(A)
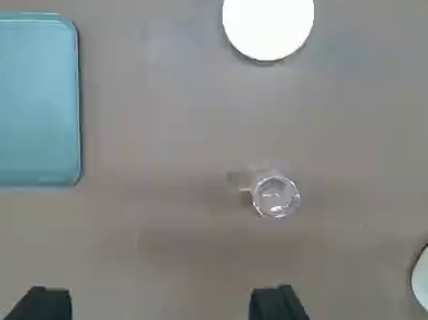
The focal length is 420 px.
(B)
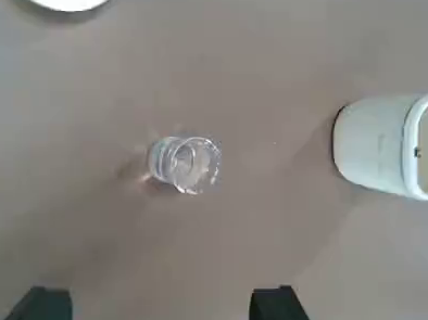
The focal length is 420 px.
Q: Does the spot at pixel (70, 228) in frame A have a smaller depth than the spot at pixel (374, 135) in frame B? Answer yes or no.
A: no
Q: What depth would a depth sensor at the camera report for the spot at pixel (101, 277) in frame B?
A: ~46.7 cm
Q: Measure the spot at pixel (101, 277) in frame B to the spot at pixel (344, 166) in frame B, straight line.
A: ~36.3 cm
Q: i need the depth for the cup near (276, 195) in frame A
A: ~63.6 cm
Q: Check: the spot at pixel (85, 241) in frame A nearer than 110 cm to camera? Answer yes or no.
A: yes
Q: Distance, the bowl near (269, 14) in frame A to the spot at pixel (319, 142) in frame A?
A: ~19.7 cm
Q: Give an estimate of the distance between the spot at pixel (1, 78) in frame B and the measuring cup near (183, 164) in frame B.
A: ~21.7 cm
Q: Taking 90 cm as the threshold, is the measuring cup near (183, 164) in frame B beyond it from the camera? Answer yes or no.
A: no
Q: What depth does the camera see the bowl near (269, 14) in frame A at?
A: ~56.2 cm
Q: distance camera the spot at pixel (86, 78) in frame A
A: ~60.0 cm
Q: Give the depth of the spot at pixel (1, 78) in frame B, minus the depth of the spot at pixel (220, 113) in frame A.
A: -21.9 cm
